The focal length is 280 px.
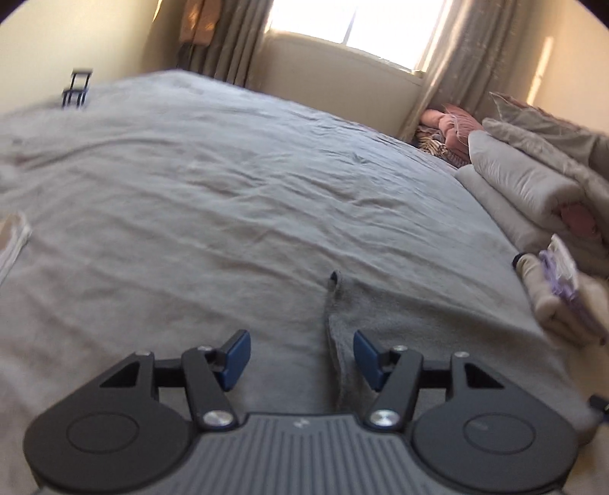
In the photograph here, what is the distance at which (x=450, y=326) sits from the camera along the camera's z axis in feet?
0.799

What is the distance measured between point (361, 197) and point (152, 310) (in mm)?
374

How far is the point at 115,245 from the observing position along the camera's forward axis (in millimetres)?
208

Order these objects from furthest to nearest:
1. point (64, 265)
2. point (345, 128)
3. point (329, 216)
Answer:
point (345, 128) > point (329, 216) > point (64, 265)

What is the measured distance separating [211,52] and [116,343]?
8.330ft

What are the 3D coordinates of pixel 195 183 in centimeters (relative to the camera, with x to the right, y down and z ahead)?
(-13.2, -10.5, 32.7)

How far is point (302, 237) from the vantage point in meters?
0.301

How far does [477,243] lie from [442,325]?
0.345 meters

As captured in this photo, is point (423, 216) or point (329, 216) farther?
point (423, 216)

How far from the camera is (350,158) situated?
63.9 centimetres

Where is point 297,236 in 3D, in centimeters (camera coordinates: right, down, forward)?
(-0.3, -3.4, 30.2)

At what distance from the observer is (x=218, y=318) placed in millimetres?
191

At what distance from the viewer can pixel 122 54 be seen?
127.9cm

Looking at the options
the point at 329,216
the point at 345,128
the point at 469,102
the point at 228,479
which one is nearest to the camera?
the point at 228,479

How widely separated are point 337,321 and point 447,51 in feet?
7.989

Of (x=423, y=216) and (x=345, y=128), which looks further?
(x=345, y=128)

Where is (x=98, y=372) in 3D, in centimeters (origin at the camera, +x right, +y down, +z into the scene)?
(-11.9, 6.2, 12.8)

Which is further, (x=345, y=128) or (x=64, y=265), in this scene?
(x=345, y=128)

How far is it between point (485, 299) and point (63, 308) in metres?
0.457

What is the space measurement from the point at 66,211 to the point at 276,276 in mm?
233

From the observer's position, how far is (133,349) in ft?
0.489

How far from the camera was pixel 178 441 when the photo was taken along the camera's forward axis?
4.9cm

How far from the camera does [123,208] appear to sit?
248 millimetres
